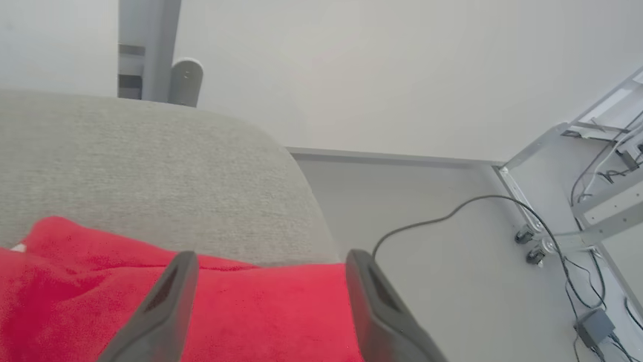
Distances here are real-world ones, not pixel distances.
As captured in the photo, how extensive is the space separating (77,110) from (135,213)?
109 millimetres

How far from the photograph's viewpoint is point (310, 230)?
0.990ft

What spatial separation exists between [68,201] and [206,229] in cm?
9.2

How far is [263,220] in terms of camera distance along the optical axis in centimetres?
28.6

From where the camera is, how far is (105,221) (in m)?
0.217

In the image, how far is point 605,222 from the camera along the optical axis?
2.017 ft

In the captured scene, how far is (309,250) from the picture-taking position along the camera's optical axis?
283 millimetres

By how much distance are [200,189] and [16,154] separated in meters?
0.128

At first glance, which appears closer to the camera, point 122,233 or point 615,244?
point 122,233

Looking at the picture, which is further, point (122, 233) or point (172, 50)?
point (172, 50)

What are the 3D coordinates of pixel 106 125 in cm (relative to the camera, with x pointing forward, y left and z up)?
(27.1, 17.0, 4.5)

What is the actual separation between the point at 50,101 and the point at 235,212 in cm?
17.0

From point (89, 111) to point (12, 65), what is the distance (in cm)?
17.6

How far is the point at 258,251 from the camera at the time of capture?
0.261 meters

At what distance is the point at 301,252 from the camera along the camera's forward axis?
278 millimetres

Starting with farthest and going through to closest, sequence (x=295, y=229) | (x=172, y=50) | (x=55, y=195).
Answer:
(x=172, y=50) > (x=295, y=229) > (x=55, y=195)

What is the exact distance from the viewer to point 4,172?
205mm

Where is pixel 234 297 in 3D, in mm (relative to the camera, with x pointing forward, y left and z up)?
(188, 46, -62)

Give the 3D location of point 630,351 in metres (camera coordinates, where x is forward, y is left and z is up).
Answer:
(0.578, -0.451, -0.250)

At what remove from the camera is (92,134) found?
0.259 metres

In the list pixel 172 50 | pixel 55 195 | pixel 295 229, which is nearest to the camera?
pixel 55 195

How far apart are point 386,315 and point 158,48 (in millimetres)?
483
